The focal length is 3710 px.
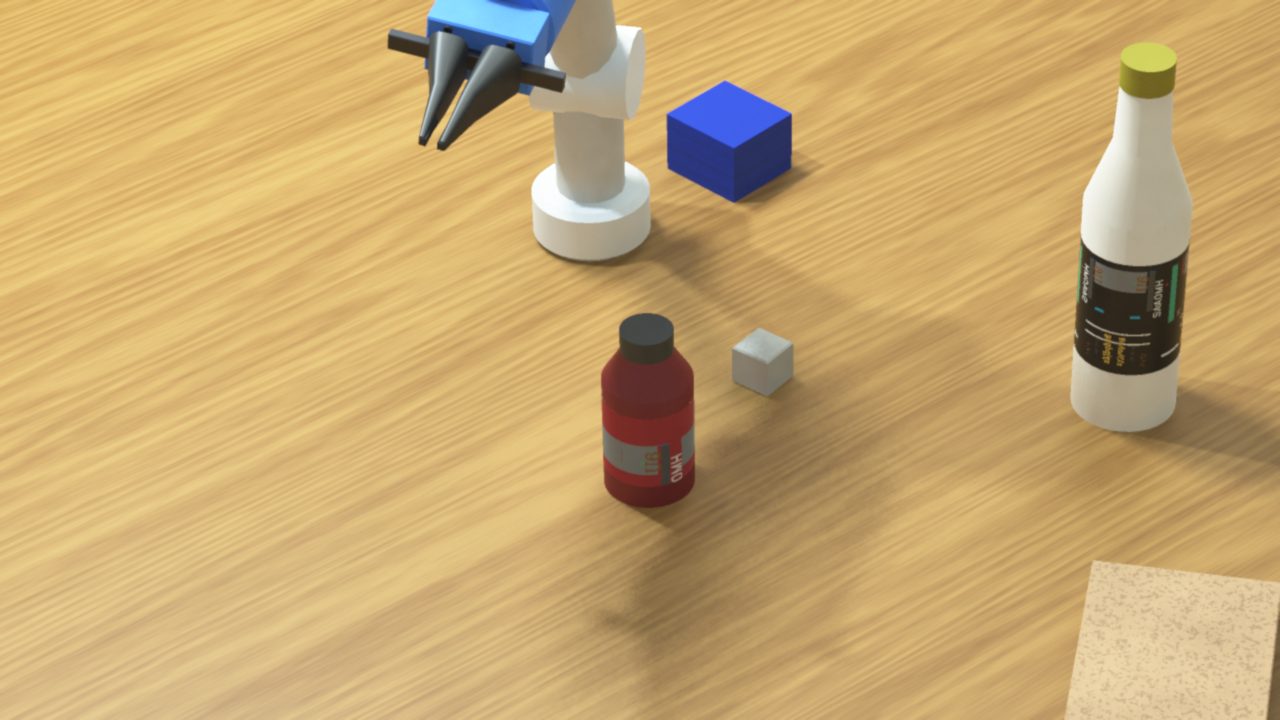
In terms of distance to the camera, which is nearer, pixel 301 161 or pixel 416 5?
pixel 301 161

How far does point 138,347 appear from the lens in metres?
2.186

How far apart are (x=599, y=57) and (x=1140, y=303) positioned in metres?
0.354

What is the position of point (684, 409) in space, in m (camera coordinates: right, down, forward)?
(0.024, 0.027, 2.028)

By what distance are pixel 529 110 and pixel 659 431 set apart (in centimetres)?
42.0

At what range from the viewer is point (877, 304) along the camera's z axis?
2208 mm

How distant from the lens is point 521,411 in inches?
83.83

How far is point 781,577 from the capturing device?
2.006 meters

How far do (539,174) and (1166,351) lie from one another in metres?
0.450

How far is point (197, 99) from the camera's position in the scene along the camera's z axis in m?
2.404

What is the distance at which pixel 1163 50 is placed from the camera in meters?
1.996

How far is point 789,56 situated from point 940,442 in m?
0.421

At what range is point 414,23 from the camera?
2.475 metres

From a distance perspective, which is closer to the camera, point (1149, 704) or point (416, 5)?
point (1149, 704)

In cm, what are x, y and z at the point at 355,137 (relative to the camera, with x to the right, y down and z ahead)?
(-18.1, -14.2, 236.4)

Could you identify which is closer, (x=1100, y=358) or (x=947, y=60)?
(x=1100, y=358)

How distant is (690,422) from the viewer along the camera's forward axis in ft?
6.691
